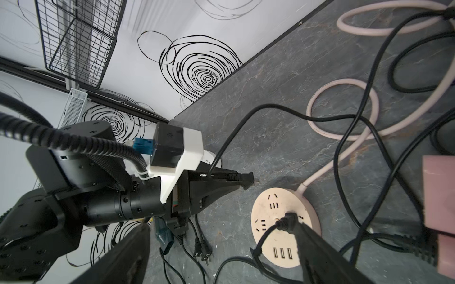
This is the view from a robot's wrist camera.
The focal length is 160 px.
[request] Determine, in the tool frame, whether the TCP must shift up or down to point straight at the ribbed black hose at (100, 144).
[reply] In the tool frame, pointing straight at the ribbed black hose at (100, 144) requires the gripper to move up.
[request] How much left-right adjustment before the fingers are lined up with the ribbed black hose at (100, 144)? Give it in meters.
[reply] Roughly 0.089 m left.
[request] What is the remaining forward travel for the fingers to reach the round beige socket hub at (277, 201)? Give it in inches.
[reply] The round beige socket hub at (277, 201): 5.4 in.
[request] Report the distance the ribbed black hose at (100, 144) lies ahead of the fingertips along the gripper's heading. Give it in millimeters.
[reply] 38 mm along the approach axis.
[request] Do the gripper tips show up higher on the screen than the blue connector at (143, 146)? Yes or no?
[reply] No.
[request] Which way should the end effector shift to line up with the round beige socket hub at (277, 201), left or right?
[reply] Pretty sure it's right.
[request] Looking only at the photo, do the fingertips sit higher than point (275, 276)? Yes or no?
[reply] Yes.
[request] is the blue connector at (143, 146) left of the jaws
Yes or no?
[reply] yes
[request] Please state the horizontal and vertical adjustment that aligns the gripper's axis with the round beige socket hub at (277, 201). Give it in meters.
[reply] The gripper should go 0.091 m right and 0.117 m down.
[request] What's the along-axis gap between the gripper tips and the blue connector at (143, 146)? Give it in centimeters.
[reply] It's 6.6 cm.
